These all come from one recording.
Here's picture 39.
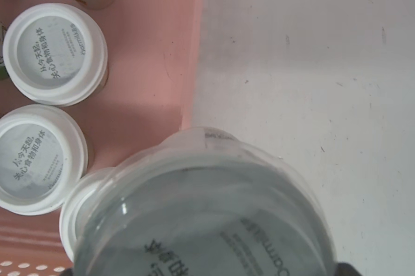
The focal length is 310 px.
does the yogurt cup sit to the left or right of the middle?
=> Left
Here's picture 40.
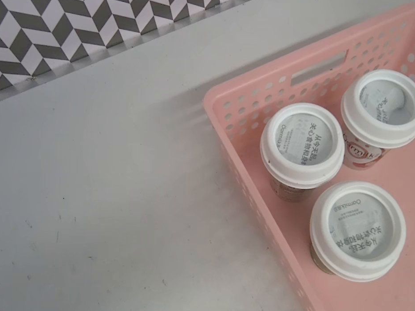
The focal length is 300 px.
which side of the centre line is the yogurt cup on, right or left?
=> Right
